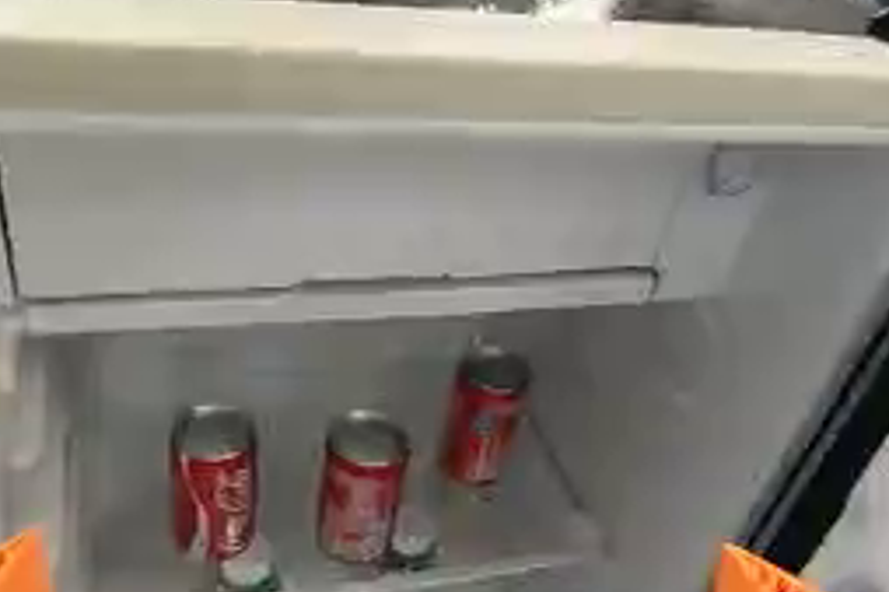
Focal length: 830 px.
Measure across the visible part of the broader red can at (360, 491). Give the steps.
Physical span ≈ 10.9 cm
Endpoints: (349, 562), (373, 414)
Span in the image = √((373 − 349)² + (562 − 414)²) = 150 px
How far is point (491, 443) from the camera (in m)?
0.645
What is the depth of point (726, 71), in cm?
29.9
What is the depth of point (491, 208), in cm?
41.1
